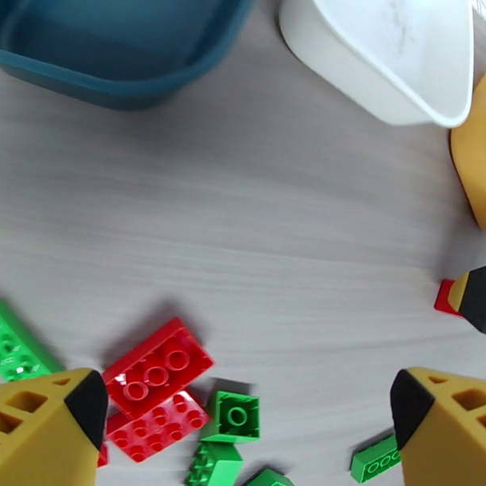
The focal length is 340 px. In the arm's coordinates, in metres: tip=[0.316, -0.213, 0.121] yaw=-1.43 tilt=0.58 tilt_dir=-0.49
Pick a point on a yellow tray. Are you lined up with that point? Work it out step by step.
Yellow tray: pixel (477, 132)
Where the gripper would land: (175, 321)
Offset right in the picture: about 0.247 m
Offset up in the picture: about 0.142 m
Picture right, in the arm's axes = (cos(yaw), sin(yaw)) = (cos(-1.43), sin(-1.43)) = (0.140, -0.990)
Picture up, in the arm's axes = (-sin(yaw), cos(yaw)) = (0.990, 0.140)
Move = offset right * picture right + offset up * picture up = 0.247 * (0.140, -0.990) + 0.142 * (0.990, 0.140) = (0.175, -0.225) m
Target = tip + move = (0.316, -0.213) + (0.175, -0.225) = (0.491, -0.438) m
Length of the move = sqrt(0.175^2 + (-0.225)^2) = 0.285 m
Lined up (within 0.02 m)? 0.285 >= 0.02, so no
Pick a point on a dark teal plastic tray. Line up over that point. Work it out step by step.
Dark teal plastic tray: pixel (120, 54)
Where the gripper would land: (175, 321)
Offset right in the picture: about -0.038 m
Offset up in the picture: about 0.158 m
Picture right, in the arm's axes = (cos(yaw), sin(yaw)) = (cos(-1.43), sin(-1.43)) = (0.140, -0.990)
Picture up, in the arm's axes = (-sin(yaw), cos(yaw)) = (0.990, 0.140)
Move = offset right * picture right + offset up * picture up = -0.038 * (0.140, -0.990) + 0.158 * (0.990, 0.140) = (0.151, 0.060) m
Target = tip + move = (0.316, -0.213) + (0.151, 0.060) = (0.467, -0.153) m
Length of the move = sqrt(0.151^2 + 0.060^2) = 0.162 m
Lined up before the move (within 0.02 m)? 0.162 >= 0.02, so no
